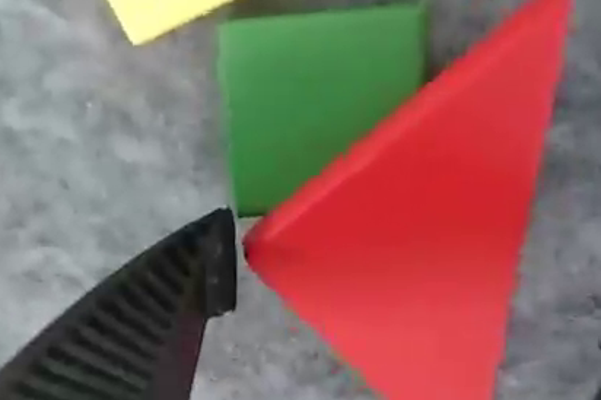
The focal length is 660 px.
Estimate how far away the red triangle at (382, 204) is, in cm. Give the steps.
True size ~ 3.7 cm
Edge pixels: (301, 188), (525, 233)
Apparent size = sqrt((525 - 301)**2 + (233 - 188)**2) = 228 px
Distance = focal length * true size / apparent size = 660 * 3.7 / 228 = 10.7 cm
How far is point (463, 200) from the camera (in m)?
0.11
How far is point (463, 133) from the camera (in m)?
0.10
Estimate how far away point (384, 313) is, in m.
0.12
